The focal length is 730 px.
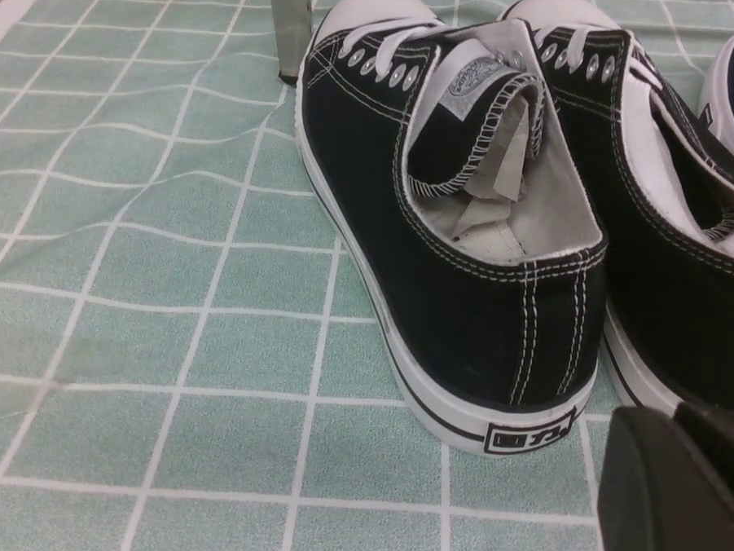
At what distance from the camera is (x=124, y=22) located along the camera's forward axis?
475 millimetres

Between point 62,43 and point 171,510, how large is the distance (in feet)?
1.097

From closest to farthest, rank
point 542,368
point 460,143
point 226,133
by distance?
point 542,368 < point 460,143 < point 226,133

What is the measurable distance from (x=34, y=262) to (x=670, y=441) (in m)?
0.278

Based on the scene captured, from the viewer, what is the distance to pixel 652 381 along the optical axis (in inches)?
9.44

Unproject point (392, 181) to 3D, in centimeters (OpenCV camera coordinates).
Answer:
(0.9, -3.3, 25.4)

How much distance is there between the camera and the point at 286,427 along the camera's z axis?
0.822 ft

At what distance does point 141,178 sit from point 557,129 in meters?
0.203

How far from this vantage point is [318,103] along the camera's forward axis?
1.059 ft

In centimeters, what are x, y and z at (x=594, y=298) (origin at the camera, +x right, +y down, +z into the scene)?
(6.5, 0.7, 21.0)

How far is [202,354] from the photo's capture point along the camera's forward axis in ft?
0.900

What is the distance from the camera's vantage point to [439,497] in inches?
9.07

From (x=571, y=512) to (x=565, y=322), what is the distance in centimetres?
6.2

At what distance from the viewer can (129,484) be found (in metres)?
0.236

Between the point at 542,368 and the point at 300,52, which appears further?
the point at 300,52

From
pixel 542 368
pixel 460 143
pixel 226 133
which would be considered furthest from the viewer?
pixel 226 133

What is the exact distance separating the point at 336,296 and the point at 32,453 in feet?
0.397

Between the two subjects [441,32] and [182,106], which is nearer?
[441,32]

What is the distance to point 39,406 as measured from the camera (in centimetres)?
25.9

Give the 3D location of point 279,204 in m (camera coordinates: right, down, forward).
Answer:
(-0.040, -0.032, 0.337)

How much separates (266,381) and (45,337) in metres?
0.089

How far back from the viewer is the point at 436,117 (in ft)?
0.893
